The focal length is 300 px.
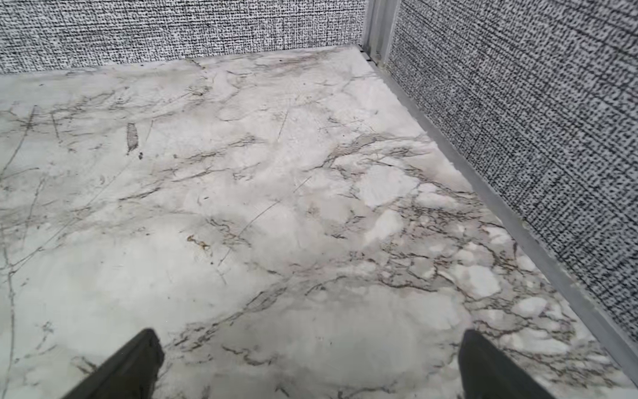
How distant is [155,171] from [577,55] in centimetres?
35.1

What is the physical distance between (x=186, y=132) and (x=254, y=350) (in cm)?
20.4

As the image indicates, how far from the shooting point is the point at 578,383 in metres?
0.18

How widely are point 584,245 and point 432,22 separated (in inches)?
10.94

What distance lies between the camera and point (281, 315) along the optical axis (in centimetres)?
18.8

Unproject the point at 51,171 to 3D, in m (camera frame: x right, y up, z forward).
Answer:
(-0.227, 0.022, 0.246)

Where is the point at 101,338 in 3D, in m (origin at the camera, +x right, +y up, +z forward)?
(-0.124, -0.074, 0.173)

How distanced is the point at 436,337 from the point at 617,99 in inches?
7.96

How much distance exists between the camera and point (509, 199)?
1.021 ft

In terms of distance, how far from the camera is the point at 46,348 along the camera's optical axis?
0.17 m

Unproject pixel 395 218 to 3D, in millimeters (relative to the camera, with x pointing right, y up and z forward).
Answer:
(59, -13, 240)

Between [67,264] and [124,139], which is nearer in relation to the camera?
[67,264]

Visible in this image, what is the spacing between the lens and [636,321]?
0.756ft

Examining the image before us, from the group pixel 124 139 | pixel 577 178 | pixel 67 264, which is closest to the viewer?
pixel 67 264

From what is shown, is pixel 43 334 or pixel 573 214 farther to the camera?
pixel 573 214

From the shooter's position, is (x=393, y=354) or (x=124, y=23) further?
(x=124, y=23)

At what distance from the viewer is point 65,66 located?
37.6 cm

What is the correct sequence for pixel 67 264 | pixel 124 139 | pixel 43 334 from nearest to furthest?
pixel 43 334 → pixel 67 264 → pixel 124 139

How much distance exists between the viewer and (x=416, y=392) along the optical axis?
0.17 metres

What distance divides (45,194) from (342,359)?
251mm

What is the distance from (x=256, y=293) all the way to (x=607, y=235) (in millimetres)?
265

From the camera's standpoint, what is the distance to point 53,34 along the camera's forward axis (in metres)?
0.35

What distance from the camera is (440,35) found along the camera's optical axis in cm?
35.7
